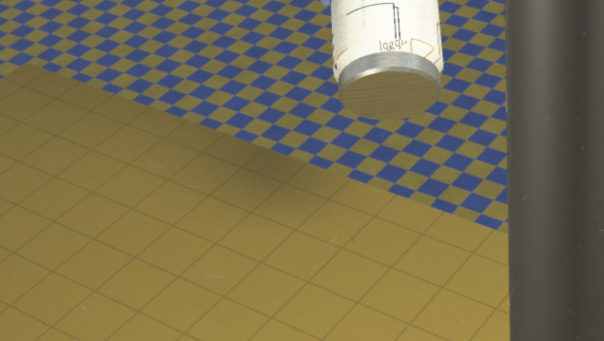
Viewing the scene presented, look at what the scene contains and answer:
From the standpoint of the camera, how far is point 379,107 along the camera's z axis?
31.54 inches

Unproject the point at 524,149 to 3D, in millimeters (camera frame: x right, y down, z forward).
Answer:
(70, -7, 387)

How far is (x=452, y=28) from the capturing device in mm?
2585

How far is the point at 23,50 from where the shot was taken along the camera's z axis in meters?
2.673

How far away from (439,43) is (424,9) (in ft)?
0.078

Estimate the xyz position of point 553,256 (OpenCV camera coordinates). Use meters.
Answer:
(0.081, 0.028, 0.401)

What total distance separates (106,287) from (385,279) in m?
0.211

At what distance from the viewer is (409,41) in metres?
0.768

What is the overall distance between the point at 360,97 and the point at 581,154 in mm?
417

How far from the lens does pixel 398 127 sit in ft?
7.578

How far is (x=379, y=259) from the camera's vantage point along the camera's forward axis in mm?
941

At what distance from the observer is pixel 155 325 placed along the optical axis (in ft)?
2.974

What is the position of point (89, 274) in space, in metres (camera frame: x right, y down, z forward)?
(-0.162, 0.079, 0.960)

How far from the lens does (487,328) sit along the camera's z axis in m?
0.871

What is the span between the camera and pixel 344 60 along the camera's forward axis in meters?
0.782
